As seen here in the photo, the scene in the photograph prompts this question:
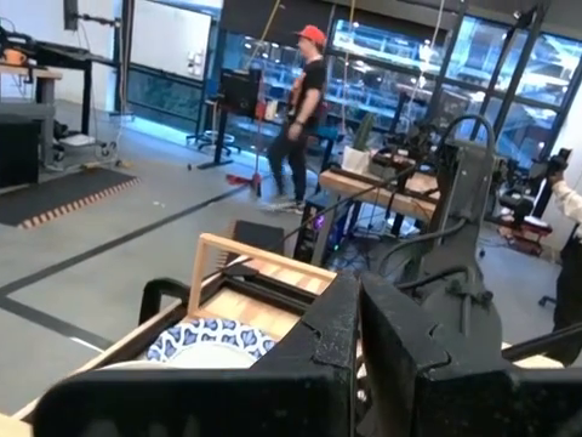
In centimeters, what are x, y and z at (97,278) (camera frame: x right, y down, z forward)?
(-105.9, 33.1, 223.5)

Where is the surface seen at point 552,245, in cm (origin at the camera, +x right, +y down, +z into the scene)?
(315.2, 32.9, 446.8)

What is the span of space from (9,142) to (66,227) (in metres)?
0.835

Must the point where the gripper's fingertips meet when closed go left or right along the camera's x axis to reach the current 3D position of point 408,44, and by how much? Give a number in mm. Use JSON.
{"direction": "right", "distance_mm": 1332}

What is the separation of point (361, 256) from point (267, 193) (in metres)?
1.756

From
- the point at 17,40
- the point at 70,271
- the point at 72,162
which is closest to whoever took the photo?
the point at 70,271

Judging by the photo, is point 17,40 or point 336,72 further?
point 336,72

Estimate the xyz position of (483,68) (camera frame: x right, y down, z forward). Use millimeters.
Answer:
(2166, -1688, 4252)

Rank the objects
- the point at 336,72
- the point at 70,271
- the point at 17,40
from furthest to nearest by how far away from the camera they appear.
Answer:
the point at 336,72 → the point at 17,40 → the point at 70,271

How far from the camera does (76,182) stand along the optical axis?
3524 mm

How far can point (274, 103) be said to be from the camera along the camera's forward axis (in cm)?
475.0

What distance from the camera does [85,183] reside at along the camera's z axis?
11.626 ft

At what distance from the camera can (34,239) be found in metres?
2.495

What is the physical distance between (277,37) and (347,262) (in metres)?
3.256

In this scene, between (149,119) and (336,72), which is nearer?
(336,72)

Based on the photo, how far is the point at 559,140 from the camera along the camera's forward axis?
14.501ft

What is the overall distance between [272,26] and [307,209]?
2.924 metres

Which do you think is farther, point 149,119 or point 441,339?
point 149,119

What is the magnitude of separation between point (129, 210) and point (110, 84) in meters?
2.771

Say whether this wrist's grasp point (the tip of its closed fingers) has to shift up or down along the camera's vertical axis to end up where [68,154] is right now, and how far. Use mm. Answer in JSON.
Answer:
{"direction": "up", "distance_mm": 645}

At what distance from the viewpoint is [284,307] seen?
78.0cm

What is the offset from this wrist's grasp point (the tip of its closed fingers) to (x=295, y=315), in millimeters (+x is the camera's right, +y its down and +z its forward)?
(-9, 169, 662)

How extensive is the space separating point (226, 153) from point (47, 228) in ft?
9.128

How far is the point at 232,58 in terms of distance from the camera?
4.942 meters

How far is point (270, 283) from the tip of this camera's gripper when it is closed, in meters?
0.741

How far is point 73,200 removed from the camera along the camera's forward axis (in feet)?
10.369

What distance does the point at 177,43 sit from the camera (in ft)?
16.485
